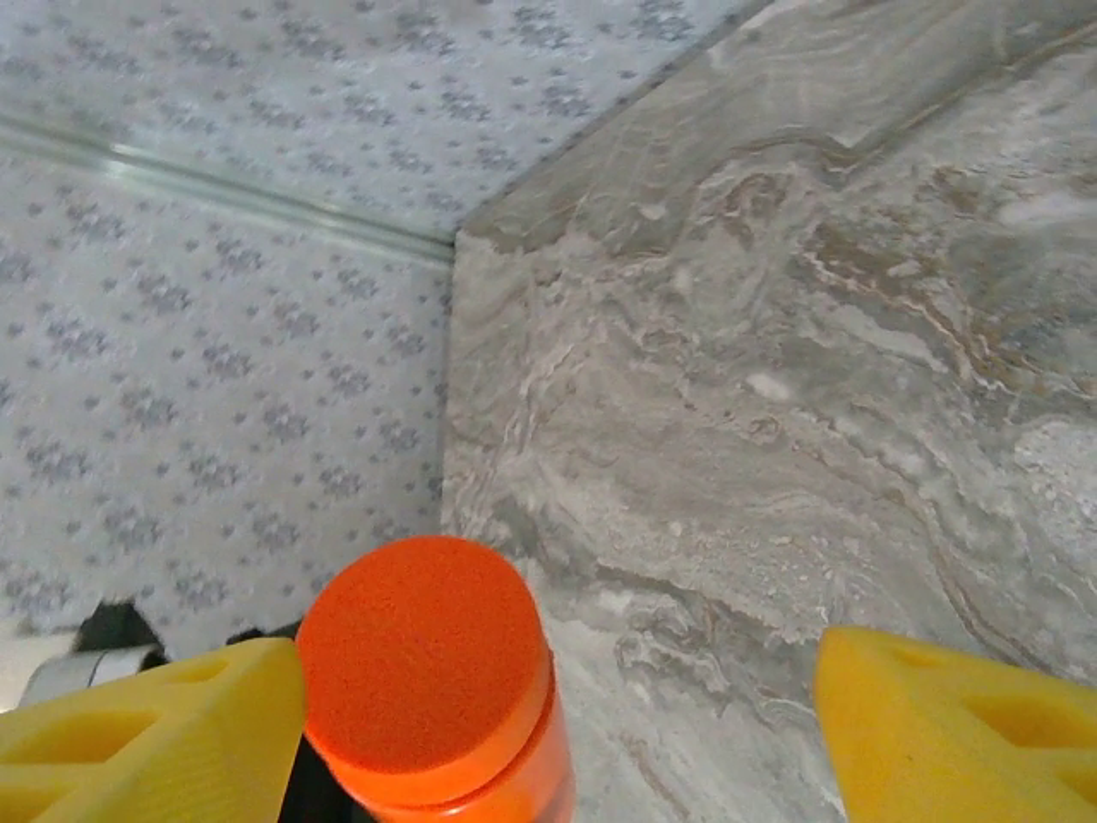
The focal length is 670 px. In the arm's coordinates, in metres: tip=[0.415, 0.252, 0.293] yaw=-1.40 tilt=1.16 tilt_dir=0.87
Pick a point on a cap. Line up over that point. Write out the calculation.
Cap: at (425, 659)
Going straight down, the gripper lands: right of the picture
Gap right in the picture ≈ -0.047 m
Gap up in the picture ≈ 0.001 m
Picture right, in the arm's axes = (cos(yaw), sin(yaw)) = (cos(-1.40), sin(-1.40)) = (0.170, -0.985)
Picture up, in the arm's axes = (-sin(yaw), cos(yaw)) = (0.985, 0.170)
Move = gap right * picture right + gap up * picture up = -0.047 * (0.170, -0.985) + 0.001 * (0.985, 0.170) = (-0.007, 0.046) m
Goal = tip + move = (0.415, 0.252) + (-0.007, 0.046) = (0.408, 0.298) m
Distance to move = sqrt((-0.007)^2 + 0.046^2) = 0.047 m
Lined up before moving (within 0.02 m)? 0.047 >= 0.02, so no
